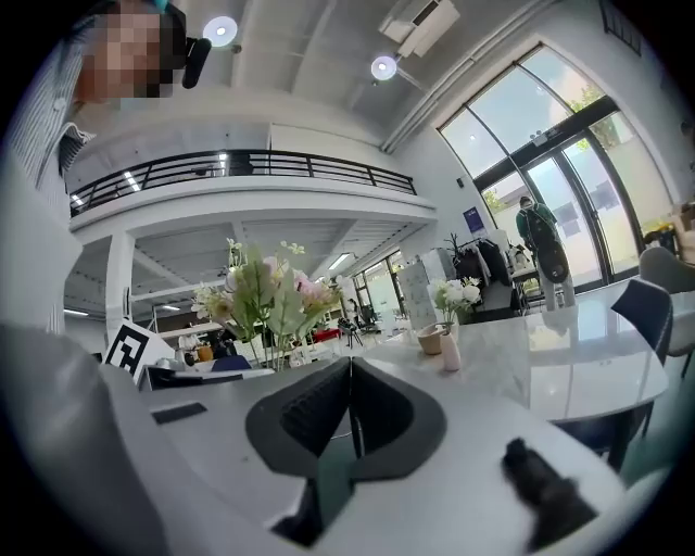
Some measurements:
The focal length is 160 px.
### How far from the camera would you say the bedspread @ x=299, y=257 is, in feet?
No bedspread in view, so I can't say.

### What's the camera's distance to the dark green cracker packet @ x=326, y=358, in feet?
There isn't a dark green cracker packet in this view.

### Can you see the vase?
yes

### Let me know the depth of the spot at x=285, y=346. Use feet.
approx. 0.5 feet

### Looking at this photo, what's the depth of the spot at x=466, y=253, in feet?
approx. 8.7 feet

